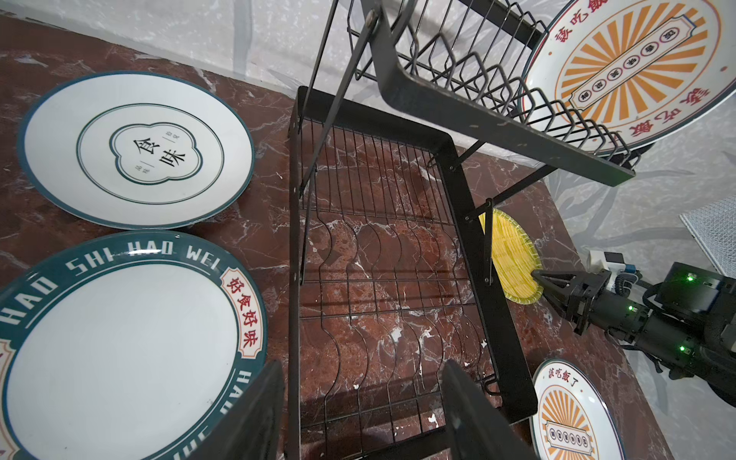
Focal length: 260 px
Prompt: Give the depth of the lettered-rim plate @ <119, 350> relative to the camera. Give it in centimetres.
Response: 21.8

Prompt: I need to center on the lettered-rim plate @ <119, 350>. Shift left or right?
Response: left

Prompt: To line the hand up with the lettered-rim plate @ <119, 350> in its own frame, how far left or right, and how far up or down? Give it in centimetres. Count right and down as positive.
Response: -20.9, 9.6

